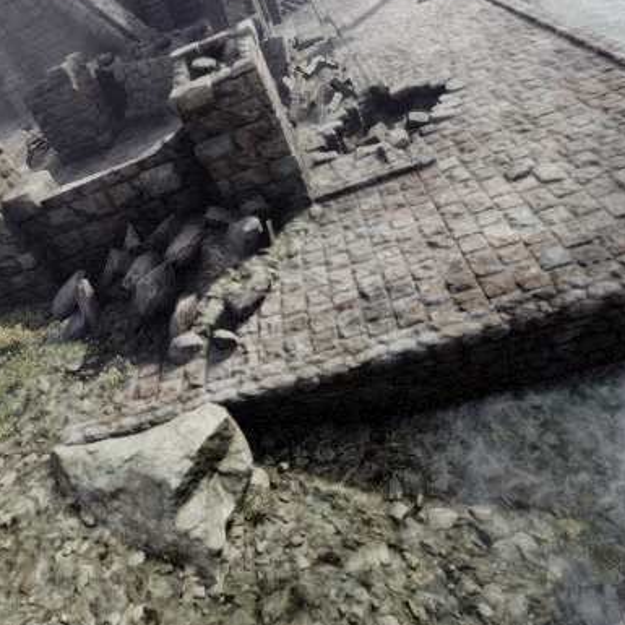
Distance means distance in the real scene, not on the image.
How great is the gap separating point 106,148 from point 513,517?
11.6 metres

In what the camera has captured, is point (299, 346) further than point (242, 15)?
No

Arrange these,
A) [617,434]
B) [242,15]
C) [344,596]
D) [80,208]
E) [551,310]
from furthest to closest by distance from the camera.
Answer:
[242,15] → [80,208] → [617,434] → [551,310] → [344,596]

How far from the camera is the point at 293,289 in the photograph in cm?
693

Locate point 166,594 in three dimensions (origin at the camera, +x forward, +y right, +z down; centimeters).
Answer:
(469, -128, 241)

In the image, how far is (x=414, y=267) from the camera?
6483 mm

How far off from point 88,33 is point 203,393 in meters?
18.7

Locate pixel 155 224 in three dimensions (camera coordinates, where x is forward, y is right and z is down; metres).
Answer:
(8.45, -2.65, -1.49)

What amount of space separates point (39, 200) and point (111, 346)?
9.61 feet

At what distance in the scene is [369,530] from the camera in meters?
5.17

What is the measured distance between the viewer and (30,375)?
7176mm

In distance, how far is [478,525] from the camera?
518 cm

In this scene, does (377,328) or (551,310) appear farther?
(377,328)

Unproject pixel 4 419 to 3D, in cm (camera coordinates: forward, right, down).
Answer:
(649, -390, 132)

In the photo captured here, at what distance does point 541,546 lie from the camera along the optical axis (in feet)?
16.4

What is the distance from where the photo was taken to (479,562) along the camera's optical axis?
16.2ft

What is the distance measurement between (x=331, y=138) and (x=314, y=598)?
313 inches

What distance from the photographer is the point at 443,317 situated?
5.75 metres

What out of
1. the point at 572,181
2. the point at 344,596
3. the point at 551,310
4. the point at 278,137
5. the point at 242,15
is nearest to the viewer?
the point at 344,596

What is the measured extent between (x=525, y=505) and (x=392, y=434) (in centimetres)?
142

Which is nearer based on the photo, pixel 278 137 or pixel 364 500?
pixel 364 500

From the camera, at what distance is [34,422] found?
623 cm

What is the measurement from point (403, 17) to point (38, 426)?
13987mm
